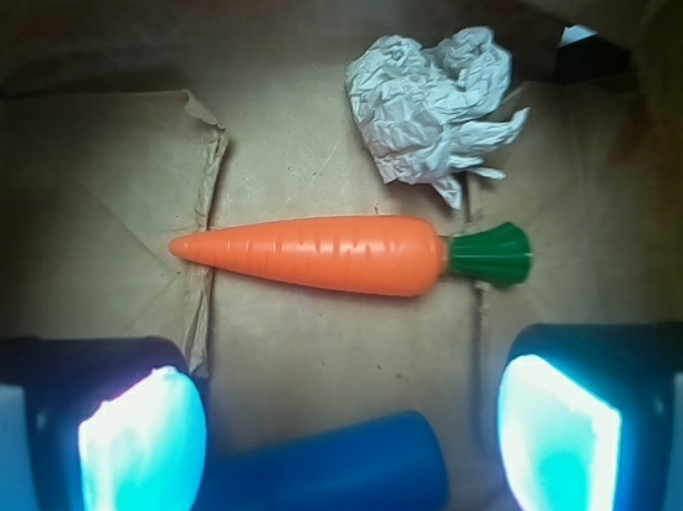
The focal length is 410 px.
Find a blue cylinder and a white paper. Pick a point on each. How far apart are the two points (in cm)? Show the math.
Blue cylinder: pixel (329, 469), depth ≈ 12.6 cm
White paper: pixel (429, 117), depth ≈ 12.3 cm
Gap in the image plane ≈ 11.4 cm
Depth gap = 12.6 - 12.3 = 0.3 cm
Total distance = sqrt(gap in the image plane^2 + depth gap^2) = sqrt(11.4^2 + 0.3^2) = 11.4 cm
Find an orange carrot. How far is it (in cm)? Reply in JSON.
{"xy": [317, 257], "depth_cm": 14.1}
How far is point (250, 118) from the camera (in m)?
0.167
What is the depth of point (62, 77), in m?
0.157
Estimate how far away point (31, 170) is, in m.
0.155
